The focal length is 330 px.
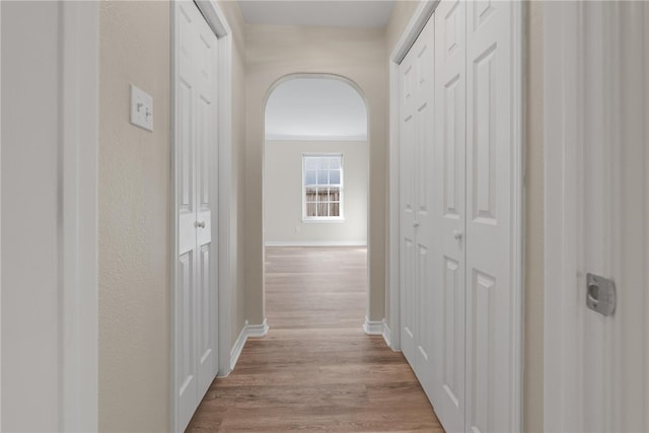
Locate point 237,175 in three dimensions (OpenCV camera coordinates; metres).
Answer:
(-0.62, -0.29, 2.37)

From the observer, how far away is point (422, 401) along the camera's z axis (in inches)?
70.2

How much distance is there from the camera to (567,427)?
20.8 inches

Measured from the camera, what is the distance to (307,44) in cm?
266

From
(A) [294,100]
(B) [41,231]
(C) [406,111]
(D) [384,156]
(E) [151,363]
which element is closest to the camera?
(B) [41,231]

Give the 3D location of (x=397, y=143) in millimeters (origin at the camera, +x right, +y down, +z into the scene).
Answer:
(510, -514, 2348)

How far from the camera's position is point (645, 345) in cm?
44

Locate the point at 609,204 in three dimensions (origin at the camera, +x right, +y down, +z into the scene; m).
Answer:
(0.39, -0.02, 0.46)

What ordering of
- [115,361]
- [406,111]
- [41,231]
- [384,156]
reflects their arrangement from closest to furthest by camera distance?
[41,231]
[115,361]
[406,111]
[384,156]

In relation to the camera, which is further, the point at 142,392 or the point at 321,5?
the point at 321,5

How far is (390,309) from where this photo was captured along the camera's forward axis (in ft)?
8.09

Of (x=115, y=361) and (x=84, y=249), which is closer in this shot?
(x=84, y=249)

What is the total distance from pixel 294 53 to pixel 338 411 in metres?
2.49

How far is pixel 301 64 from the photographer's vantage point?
2650 mm

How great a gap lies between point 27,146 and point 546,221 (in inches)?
35.2

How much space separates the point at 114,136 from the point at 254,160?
1.71 meters

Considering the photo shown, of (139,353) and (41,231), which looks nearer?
(41,231)

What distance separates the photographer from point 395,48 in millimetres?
2256

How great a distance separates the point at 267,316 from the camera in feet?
10.3

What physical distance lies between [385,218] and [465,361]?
1412 mm

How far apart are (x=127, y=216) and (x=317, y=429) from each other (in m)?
1.27

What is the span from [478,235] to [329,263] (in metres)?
4.85

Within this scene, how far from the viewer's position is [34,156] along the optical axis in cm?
57
